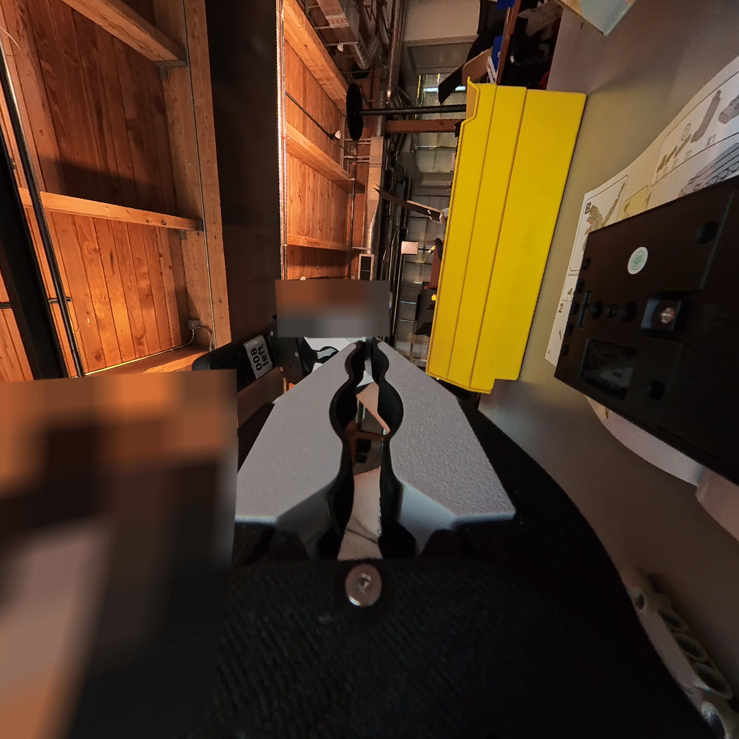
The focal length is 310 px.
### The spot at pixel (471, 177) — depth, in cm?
Approximately 29.6 centimetres.

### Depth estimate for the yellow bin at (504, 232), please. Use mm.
That's 306 millimetres.

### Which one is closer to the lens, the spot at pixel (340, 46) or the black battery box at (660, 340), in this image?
That's the black battery box at (660, 340).

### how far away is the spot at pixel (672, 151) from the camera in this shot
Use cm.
Depth: 12.0 centimetres.

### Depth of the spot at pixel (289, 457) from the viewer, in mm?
The camera is 78 millimetres from the spot at pixel (289, 457).

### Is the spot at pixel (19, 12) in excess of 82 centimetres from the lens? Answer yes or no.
yes

